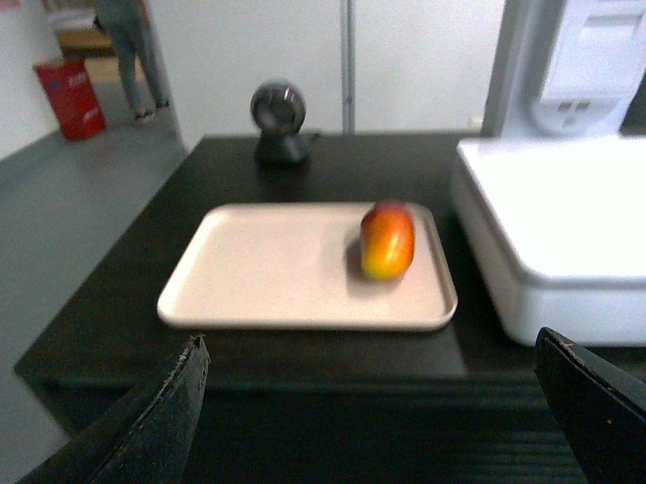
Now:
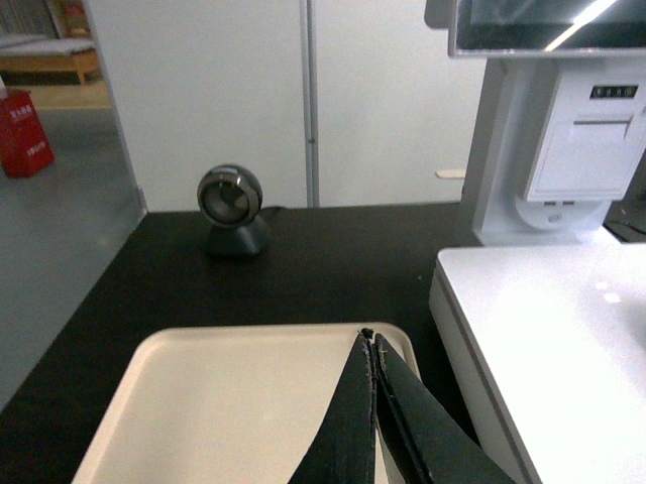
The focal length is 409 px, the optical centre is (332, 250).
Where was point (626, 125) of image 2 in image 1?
[637, 20]
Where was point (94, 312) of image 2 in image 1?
[164, 201]
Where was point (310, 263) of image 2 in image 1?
[346, 171]
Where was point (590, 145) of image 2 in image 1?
[602, 42]
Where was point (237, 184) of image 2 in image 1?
[285, 96]
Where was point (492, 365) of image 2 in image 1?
[496, 205]
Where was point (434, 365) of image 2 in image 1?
[451, 235]
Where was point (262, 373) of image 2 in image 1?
[305, 238]
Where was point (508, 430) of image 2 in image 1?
[505, 243]
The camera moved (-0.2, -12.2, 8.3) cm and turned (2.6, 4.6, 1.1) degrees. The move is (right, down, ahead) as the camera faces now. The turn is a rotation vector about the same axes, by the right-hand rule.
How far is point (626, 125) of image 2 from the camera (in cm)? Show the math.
Match in image 1: (637, 20)
Lens distortion: small
Corrected for the turn = (637, 20) rotated by (-2.6, -4.6, -1.1) degrees = (579, 50)
Parallax in y = 50 - 125 = -75 px
Pixels from centre = 50 - 250 = -200 px
Depth = (focal length * move down - pixels from centre * move ahead) / parallax = (409 * (-12.2) - (-200) * 8.3) / (-75) = (-4989.8 - (-1660)) / (-75) = -3329.8 / (-75) = 44.4 cm
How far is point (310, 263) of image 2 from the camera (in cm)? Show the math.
Match in image 1: (346, 171)
Lens distortion: small
Corrected for the turn = (346, 171) rotated by (-2.6, -4.6, -1.1) degrees = (312, 190)
Parallax in y = 190 - 263 = -73 px
Pixels from centre = 190 - 250 = -60 px
Depth = (focal length * move down - pixels from centre * move ahead) / parallax = (409 * (-12.2) - (-60) * 8.3) / (-73) = (-4989.8 - (-498)) / (-73) = -4491.8 / (-73) = 61.5 cm
